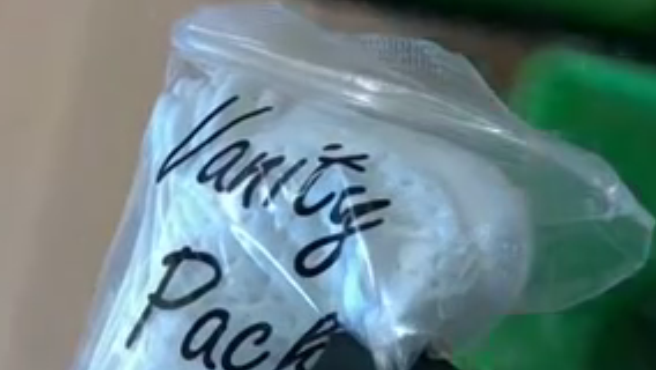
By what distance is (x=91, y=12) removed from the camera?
29.8cm

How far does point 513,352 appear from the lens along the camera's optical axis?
0.233m

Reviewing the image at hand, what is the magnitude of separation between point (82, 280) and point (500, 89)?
176 millimetres

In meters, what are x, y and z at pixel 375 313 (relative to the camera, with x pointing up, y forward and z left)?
(-0.017, 0.096, -0.006)

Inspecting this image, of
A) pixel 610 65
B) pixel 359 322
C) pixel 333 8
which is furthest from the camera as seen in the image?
pixel 333 8

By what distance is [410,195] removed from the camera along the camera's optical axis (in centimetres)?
10.1

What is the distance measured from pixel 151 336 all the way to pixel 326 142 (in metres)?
0.037

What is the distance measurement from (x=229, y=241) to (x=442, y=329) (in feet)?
0.106

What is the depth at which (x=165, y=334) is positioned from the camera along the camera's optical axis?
0.342 ft

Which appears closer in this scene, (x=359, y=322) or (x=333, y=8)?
(x=359, y=322)

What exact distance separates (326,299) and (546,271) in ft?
0.102

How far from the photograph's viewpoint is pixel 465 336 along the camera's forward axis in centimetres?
9.6

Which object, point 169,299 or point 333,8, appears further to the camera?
point 333,8

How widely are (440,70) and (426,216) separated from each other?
0.029m

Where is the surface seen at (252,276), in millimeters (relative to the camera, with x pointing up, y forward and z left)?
(-13, 103, 10)

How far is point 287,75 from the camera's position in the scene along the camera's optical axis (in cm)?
11.7

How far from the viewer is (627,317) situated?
234 millimetres

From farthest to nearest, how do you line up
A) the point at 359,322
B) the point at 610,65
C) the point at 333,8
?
the point at 333,8, the point at 610,65, the point at 359,322

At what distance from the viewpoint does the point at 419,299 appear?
9.5 cm

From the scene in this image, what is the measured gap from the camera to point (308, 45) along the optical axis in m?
0.121

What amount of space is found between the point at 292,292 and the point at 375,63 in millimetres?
39

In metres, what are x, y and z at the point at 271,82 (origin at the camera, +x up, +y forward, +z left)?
(0.015, 0.116, 0.009)

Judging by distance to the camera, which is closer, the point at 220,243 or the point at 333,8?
the point at 220,243
